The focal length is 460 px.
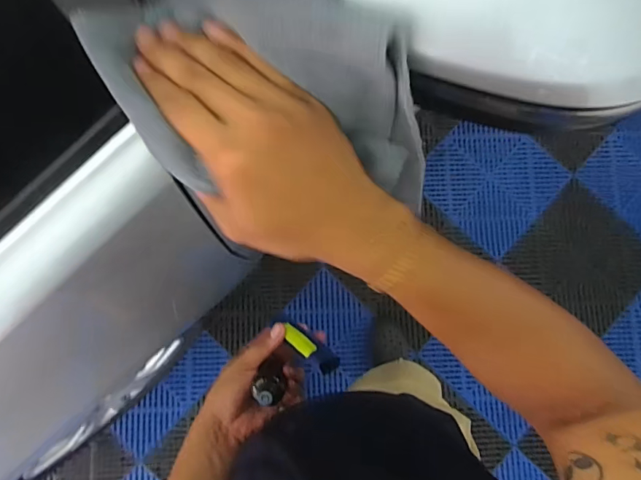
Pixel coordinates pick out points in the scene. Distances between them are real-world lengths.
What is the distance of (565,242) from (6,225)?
1603mm

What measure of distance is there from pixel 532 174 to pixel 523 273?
0.333 meters

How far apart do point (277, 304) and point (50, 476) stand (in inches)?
33.03

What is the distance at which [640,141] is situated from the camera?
1570mm

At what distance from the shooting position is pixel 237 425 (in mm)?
510

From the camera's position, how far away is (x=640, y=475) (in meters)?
0.267

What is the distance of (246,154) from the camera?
9.38 inches

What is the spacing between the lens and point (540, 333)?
1.007ft

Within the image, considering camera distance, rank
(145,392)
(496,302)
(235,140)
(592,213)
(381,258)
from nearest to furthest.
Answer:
(235,140), (381,258), (496,302), (145,392), (592,213)

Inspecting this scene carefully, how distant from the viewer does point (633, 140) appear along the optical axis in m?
1.573

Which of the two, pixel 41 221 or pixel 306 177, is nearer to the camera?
pixel 306 177

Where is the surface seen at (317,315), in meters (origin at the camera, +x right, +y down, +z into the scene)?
(-0.012, 0.241, 1.487)

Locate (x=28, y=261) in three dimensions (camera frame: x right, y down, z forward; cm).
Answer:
(-25.7, 1.8, 39.9)

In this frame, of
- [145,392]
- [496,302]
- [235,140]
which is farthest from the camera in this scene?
[145,392]

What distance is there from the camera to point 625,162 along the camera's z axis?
5.207ft

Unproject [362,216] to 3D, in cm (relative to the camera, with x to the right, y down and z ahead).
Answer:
(2.4, -1.4, 27.0)

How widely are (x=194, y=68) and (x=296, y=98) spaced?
0.195 ft

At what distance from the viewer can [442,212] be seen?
151.3cm

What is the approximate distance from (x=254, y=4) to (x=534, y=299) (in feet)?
0.834

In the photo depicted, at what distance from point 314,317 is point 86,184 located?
1.155m

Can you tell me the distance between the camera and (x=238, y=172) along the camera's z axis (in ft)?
0.789

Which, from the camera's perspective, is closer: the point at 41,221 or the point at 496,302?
the point at 496,302

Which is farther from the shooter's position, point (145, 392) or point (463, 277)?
point (145, 392)
